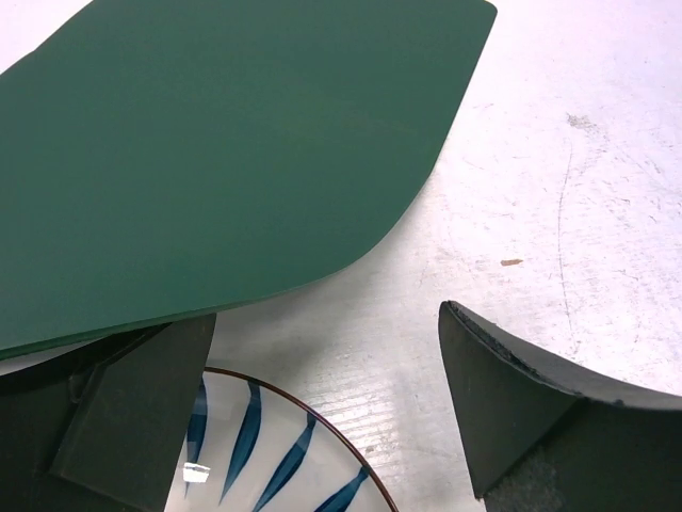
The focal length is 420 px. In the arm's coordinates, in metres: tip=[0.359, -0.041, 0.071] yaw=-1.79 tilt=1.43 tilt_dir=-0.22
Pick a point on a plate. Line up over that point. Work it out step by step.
Plate: pixel (259, 452)
Spot straight below the gripper: (326, 360)
Error right in the image ≈ -0.028 m
Error up in the image ≈ -0.041 m
Image right, in the arm's axes = (cos(yaw), sin(yaw)) = (cos(-1.79), sin(-1.79)) = (-0.217, -0.976)
Image up, in the arm's axes = (-sin(yaw), cos(yaw)) = (0.976, -0.217)
Move = error right × image right + error up × image up = -0.028 × (-0.217, -0.976) + (-0.041) × (0.976, -0.217) = (-0.034, 0.036) m
Target = tip + move = (0.359, -0.041) + (-0.034, 0.036) = (0.325, -0.005) m
Length of the move = √((-0.034)² + 0.036²) = 0.050 m
Already lined up (within 0.02 m)? 0.050 ≥ 0.02, so no
